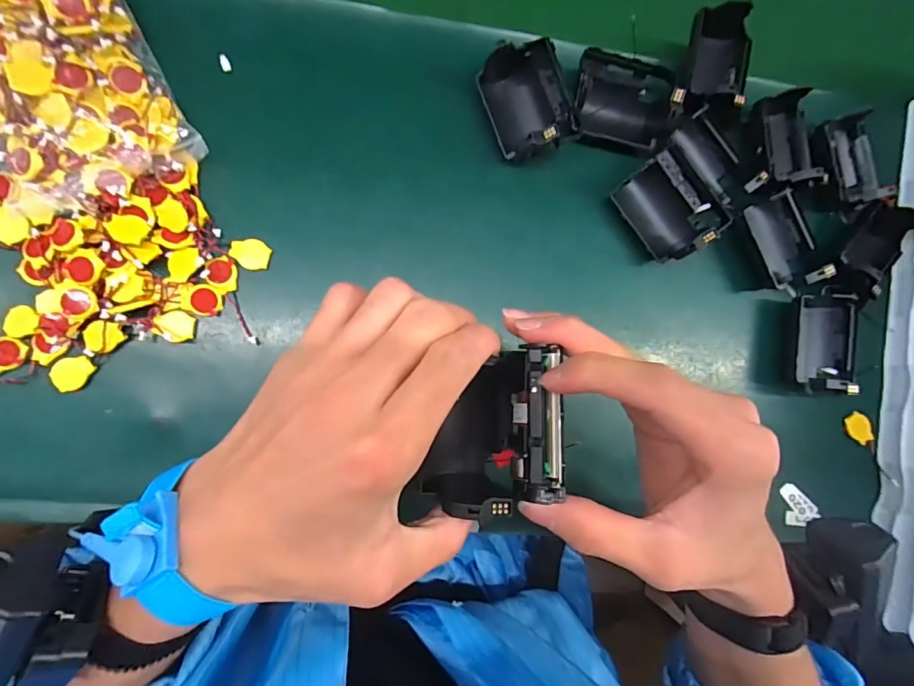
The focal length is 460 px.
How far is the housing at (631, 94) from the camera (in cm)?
33.2
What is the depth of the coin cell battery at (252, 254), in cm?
30.4
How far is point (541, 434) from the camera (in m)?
0.20
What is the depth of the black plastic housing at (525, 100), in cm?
32.0
